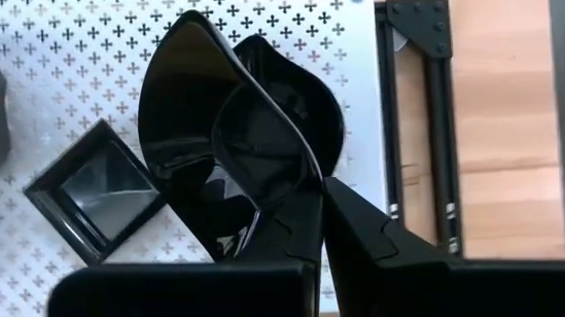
> Planning a pinch grasp: is the small black plate at (96, 197) narrower than the 0.11m finger gap? Reply YES or NO.
YES
> In this picture, how far from the camera is the small black plate at (96, 197)? In metres, please. Roughly is fine.
Around 0.20m
